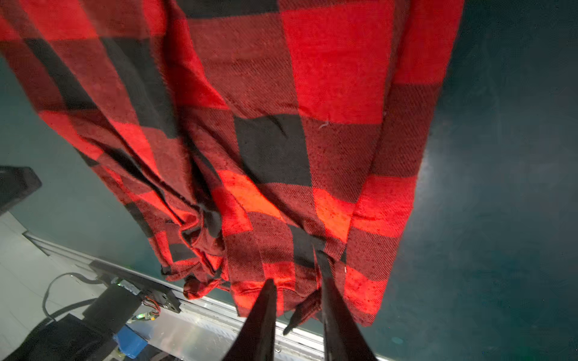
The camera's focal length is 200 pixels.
**What's the depth of the red shirt at <328, 78> in this frame? (in metres) Number only.**
0.084

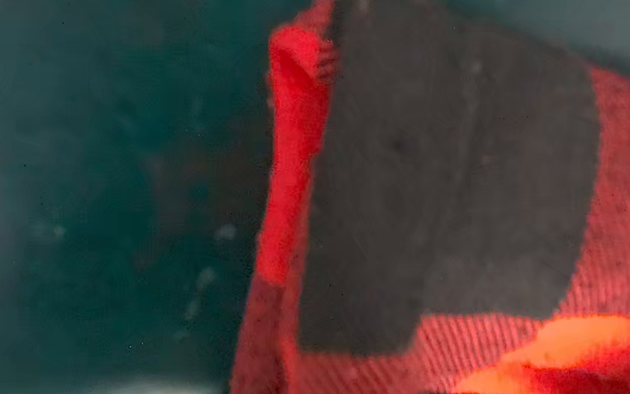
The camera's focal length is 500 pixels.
**What's the depth of pixel <272, 85> in this frame? (in metres) Number only.**
0.066

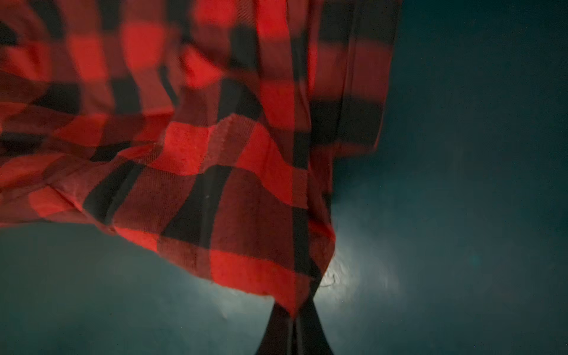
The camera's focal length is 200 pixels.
**What's the depth of pixel <380, 300> in this frame? (in metres) Number only.**
0.183

